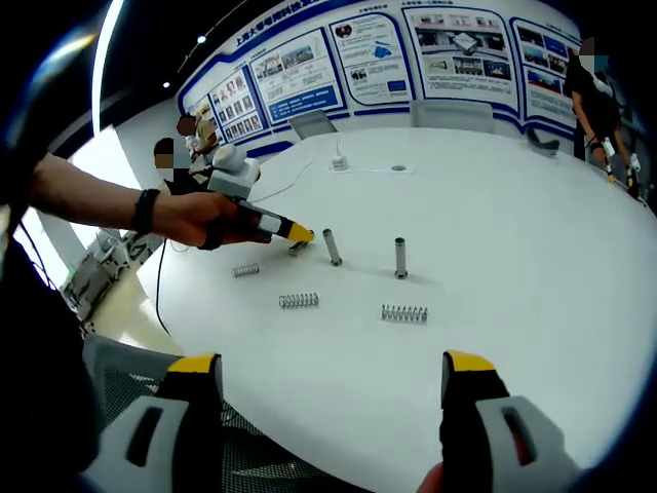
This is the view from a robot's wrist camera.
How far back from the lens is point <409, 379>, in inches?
6.7 inches.

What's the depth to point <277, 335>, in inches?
9.6 inches.

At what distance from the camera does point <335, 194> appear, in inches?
18.9 inches.

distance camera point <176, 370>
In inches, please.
2.7 inches.

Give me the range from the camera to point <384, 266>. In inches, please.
11.2 inches.

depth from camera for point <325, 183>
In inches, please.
21.4 inches.

